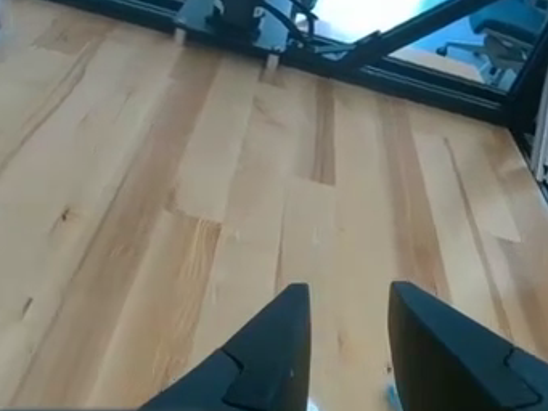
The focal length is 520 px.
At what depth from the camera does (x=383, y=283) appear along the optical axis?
375 millimetres

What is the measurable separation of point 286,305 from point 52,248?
0.909ft

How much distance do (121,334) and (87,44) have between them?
0.355 m

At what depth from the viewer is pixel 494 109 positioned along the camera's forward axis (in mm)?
628

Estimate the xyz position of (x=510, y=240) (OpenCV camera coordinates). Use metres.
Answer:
(0.213, 0.031, 0.455)

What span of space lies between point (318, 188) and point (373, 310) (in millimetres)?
130

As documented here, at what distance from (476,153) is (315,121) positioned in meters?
0.187

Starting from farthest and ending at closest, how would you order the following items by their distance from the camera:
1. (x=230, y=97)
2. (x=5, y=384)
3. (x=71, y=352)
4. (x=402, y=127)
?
(x=402, y=127) → (x=230, y=97) → (x=71, y=352) → (x=5, y=384)

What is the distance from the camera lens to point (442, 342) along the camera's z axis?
75mm

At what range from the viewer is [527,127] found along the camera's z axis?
62.3 cm

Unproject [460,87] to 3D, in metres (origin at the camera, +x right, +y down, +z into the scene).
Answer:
(0.238, -0.151, 0.651)

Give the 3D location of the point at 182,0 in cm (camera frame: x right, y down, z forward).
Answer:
(-10.9, -24.7, 63.7)

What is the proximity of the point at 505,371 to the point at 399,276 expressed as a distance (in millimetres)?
327

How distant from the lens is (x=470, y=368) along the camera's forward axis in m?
0.066

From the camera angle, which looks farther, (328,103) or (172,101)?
(328,103)

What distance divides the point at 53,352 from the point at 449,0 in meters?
0.513

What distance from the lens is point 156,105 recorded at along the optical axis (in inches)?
19.09

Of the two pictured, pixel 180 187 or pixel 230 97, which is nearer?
pixel 180 187

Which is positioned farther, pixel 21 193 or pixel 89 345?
pixel 21 193

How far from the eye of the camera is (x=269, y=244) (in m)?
0.378

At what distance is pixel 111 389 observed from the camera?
270mm

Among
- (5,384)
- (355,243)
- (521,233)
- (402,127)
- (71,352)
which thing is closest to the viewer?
(5,384)

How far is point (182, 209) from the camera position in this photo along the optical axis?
1.267 ft
